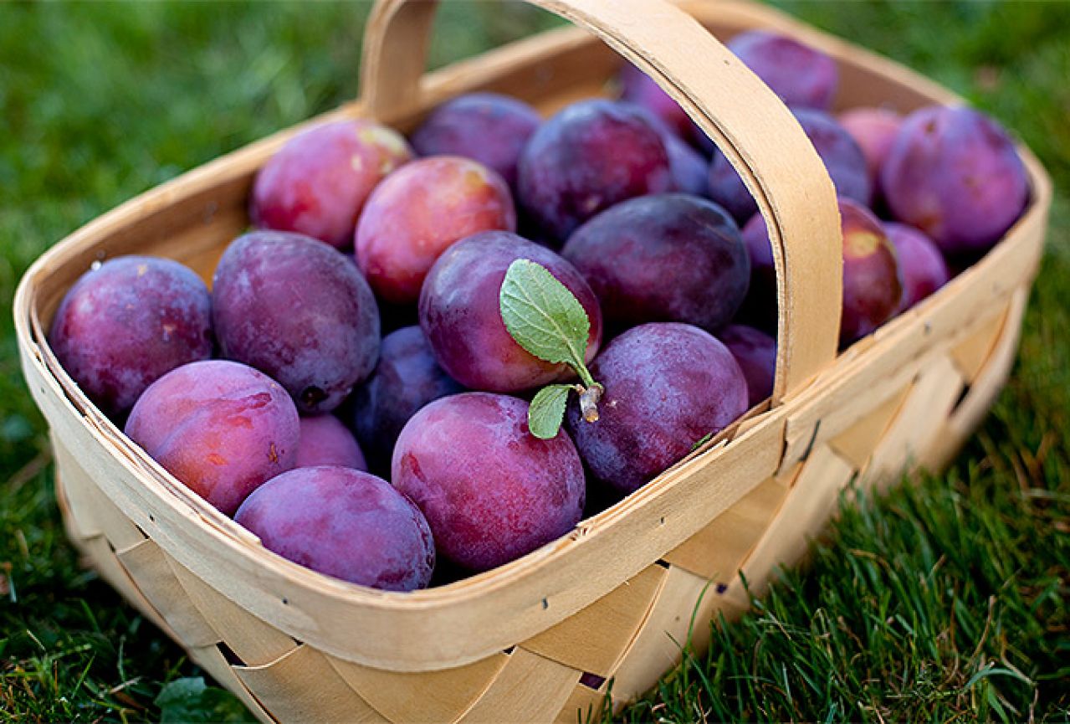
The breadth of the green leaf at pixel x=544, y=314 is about 2 cm.
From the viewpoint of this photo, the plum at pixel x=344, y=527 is 40 cm away.
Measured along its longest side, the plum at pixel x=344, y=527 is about 5 cm.
